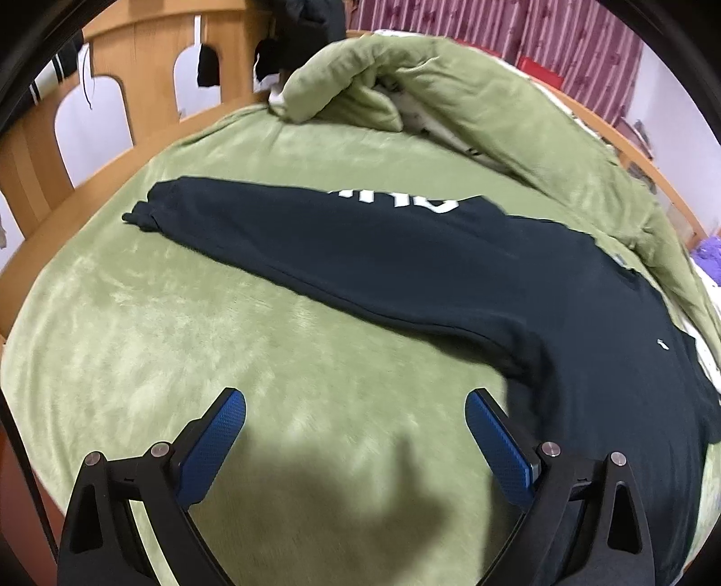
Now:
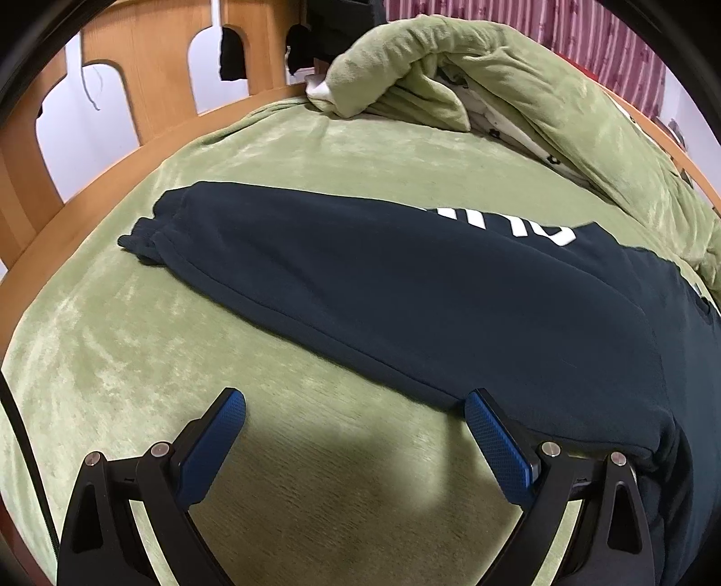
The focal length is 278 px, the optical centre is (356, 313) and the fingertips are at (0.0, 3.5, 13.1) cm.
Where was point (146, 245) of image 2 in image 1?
[146, 218]
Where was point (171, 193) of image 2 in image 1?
[160, 184]
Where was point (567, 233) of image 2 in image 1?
[450, 204]
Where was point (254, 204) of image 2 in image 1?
[220, 192]
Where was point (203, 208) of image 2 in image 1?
[186, 194]
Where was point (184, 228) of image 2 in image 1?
[173, 207]
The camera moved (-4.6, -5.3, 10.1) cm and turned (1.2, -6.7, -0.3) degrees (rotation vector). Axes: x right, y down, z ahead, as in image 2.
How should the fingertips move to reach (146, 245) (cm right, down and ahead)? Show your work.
Match in image 1: (146, 218)
Lens distortion: too large to triangulate
Depth ≈ 17.8 cm
Right of the camera ≈ -17.5 cm
Down from the camera ≈ -5.7 cm
From the fingertips = (right, down, depth) − fingertips = (-17.5, -5.7, 17.8) − (0.0, 3.5, 13.1) = (-17.5, -9.2, 4.7) cm
Is that point where the fingertips would close? no
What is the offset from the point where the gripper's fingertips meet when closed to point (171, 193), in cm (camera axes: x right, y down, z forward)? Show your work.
Match in image 1: (160, 184)
Lens distortion: too large to triangulate
Depth ≈ 22.0 cm
Right of the camera ≈ -19.2 cm
Down from the camera ≈ -12.5 cm
From the fingertips = (right, down, depth) − fingertips = (-19.2, -12.5, 22.0) − (0.0, 3.5, 13.1) = (-19.2, -16.0, 8.9) cm
Is that point where the fingertips would close? no
